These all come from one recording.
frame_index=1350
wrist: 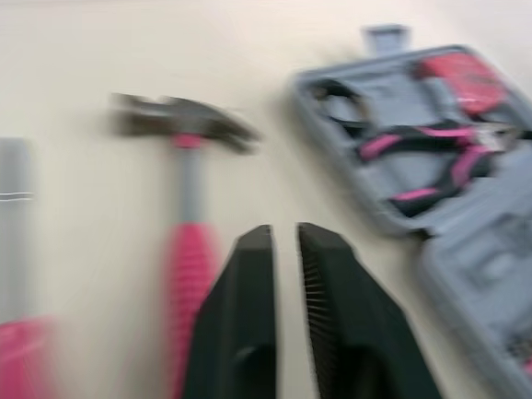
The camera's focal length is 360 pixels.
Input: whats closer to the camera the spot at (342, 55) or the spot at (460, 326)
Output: The spot at (460, 326)
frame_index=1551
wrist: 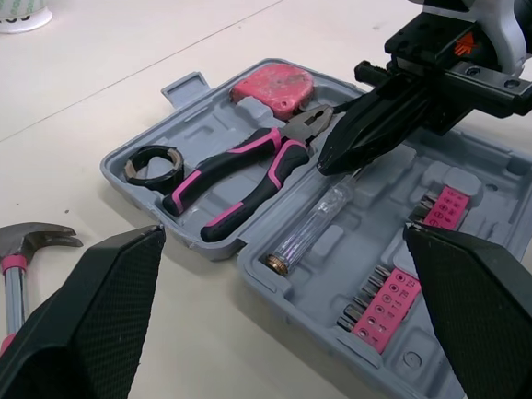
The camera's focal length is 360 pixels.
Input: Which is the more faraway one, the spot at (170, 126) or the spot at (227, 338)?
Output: The spot at (170, 126)
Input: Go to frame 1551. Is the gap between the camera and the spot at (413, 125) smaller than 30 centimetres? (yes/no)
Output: Yes
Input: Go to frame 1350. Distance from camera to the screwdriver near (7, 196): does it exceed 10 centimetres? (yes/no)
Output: Yes
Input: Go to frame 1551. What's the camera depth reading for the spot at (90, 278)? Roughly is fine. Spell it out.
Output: Seven centimetres
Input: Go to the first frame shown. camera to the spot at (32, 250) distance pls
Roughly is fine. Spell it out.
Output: Fifteen centimetres
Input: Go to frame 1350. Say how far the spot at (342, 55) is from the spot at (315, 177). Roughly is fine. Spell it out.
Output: Twelve centimetres
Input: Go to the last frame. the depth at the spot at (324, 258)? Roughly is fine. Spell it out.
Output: Twenty-one centimetres
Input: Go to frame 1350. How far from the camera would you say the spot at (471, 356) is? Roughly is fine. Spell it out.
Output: Seventeen centimetres
